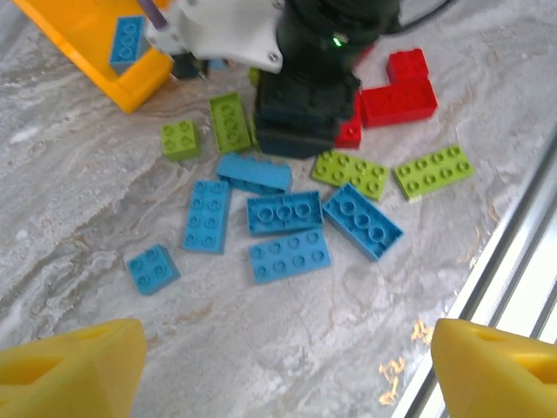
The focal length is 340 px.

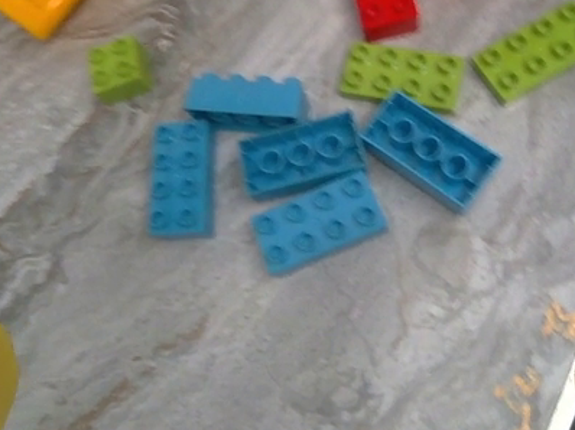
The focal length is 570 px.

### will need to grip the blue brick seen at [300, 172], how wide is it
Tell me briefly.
Somewhere near 34 millimetres.

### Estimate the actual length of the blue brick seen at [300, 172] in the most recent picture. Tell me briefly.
65 millimetres end to end.

